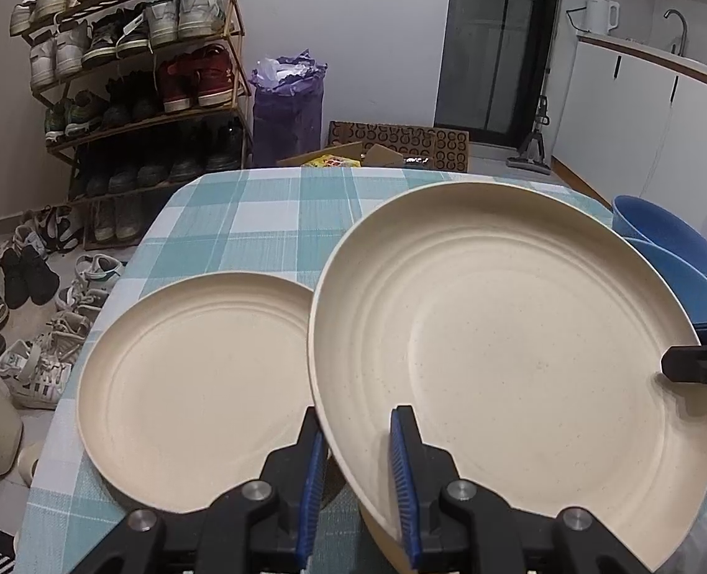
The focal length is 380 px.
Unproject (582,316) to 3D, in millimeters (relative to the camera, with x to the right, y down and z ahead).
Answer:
(116, 13, 168)

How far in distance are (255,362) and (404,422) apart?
0.174 m

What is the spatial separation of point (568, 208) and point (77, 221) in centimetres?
149.2

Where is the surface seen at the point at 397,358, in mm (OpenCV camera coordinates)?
(17, 28, 144)

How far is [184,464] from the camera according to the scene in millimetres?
195

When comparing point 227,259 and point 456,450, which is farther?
point 227,259

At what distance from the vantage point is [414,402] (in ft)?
0.446

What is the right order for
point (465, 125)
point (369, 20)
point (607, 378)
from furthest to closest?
point (465, 125) > point (369, 20) > point (607, 378)

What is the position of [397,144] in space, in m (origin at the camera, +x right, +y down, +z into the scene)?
(0.147, -0.483, 1.222)

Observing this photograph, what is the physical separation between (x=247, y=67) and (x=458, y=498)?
1.298m

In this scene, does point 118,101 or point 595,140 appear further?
point 595,140

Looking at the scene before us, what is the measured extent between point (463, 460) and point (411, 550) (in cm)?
6.9

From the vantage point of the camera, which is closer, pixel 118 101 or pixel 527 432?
pixel 527 432

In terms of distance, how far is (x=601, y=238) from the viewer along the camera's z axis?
0.182 metres

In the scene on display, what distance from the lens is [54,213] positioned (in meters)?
1.091

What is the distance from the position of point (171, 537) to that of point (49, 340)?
0.955 m

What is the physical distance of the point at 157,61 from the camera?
2.793ft

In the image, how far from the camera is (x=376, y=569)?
0.157 m

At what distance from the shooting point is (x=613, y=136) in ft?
4.585

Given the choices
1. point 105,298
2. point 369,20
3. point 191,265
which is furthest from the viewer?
point 369,20

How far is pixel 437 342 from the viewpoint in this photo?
0.152 m

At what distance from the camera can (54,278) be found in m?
0.975

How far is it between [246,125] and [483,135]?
140.4cm
